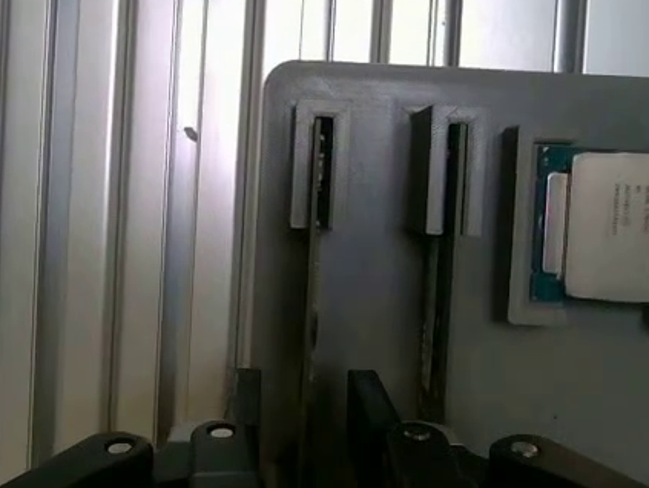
(1) Give me the range from the camera to the processor chip. (in millimeters) Roughly is fine.
Solution: ~180mm
(2) Locate a grey holder and estimate the distance from the camera (millimeters).
Solution: <382, 135>, 185mm
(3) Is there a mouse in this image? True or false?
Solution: false
(4) How far would I have to move to get from the surface at <166, 362> to the surface at <517, 14> in a straight line, in millimeters? Roughly is fine.
Solution: ~158mm
(5) Guess how far the surface at <551, 25> is from the lens. (in millimeters) Roughly is fine.
Solution: ~195mm
